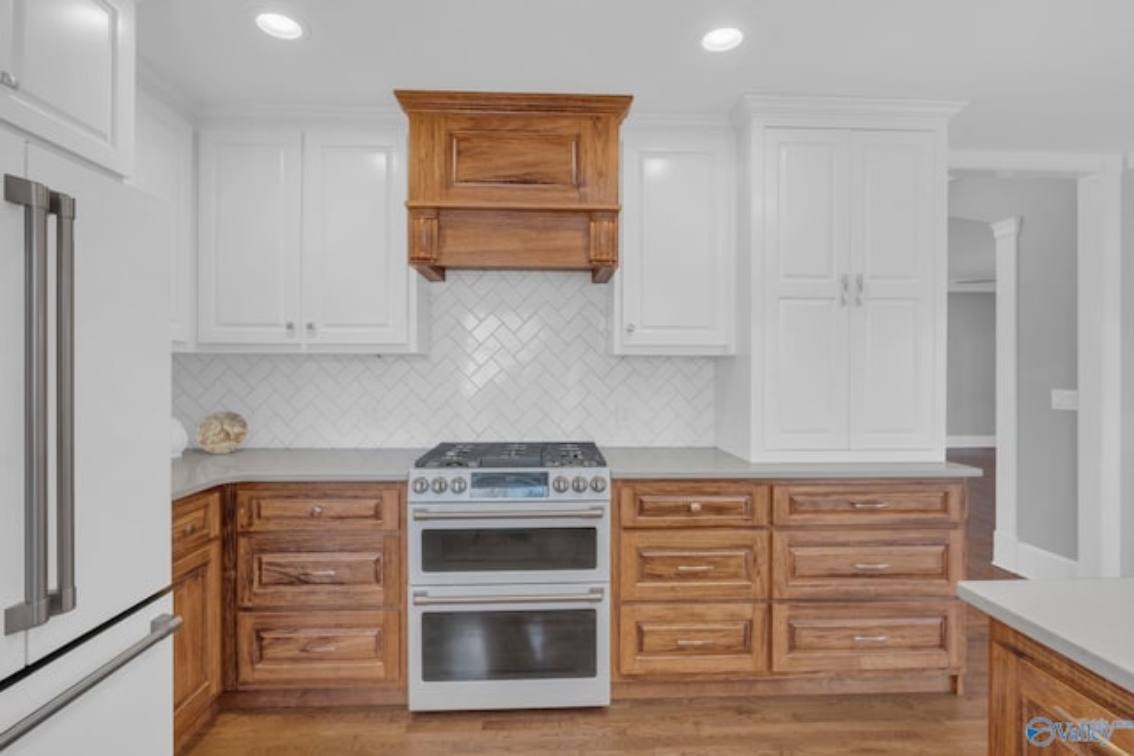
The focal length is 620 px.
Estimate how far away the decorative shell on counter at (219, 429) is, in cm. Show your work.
Opposite edges: (196, 432), (248, 432)
Real size ≈ 23.3 cm
Size in the image = 248 − 196 = 52 px
Depth = focal length × real size ÷ size in the image = 620 × 23.3 ÷ 52 = 277.8 cm
